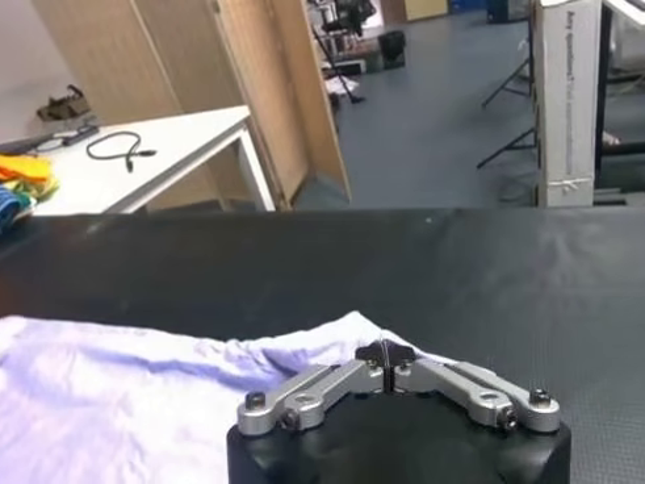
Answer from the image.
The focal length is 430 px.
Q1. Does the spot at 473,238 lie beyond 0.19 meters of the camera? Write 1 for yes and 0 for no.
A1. 1

